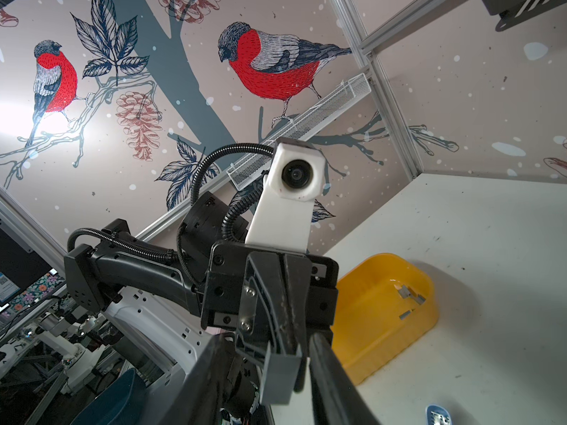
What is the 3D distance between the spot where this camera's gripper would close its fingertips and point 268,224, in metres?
0.088

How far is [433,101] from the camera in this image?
679 mm

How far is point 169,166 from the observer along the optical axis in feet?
2.148

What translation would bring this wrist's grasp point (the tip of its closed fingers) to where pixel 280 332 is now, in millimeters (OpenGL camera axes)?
(6, -3, -16)

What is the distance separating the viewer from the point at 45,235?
0.593m

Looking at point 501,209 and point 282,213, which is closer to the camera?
point 282,213

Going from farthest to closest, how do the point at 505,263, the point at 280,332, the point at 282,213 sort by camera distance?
the point at 505,263 > the point at 282,213 > the point at 280,332

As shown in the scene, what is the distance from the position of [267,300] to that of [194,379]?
65 millimetres

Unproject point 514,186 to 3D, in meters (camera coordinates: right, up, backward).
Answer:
(0.510, 0.056, -0.567)

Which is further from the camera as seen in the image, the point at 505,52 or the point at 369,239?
the point at 369,239

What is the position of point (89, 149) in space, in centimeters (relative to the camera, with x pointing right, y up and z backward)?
(-51.2, 15.6, -58.8)

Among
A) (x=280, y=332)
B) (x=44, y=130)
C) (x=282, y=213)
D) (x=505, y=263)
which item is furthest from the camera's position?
(x=44, y=130)

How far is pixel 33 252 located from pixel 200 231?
2.502ft

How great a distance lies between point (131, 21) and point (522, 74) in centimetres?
87.4

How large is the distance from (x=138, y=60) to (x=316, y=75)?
19.55 inches

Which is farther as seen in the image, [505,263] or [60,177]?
[60,177]

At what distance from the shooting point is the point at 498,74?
530mm

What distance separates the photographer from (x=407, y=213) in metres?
0.697

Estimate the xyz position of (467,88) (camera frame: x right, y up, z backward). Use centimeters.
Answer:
(43.2, 27.5, -59.4)

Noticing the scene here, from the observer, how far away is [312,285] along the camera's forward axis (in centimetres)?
19.4

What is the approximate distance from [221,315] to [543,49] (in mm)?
672

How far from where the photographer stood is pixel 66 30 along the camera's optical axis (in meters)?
0.528

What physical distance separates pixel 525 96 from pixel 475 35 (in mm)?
153

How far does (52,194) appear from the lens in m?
0.582

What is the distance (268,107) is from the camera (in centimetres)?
70.5

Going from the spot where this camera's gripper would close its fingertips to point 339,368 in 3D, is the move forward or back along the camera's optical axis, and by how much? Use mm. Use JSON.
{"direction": "back", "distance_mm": 18}

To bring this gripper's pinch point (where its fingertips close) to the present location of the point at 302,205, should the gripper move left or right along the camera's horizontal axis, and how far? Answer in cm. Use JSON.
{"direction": "right", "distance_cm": 2.1}
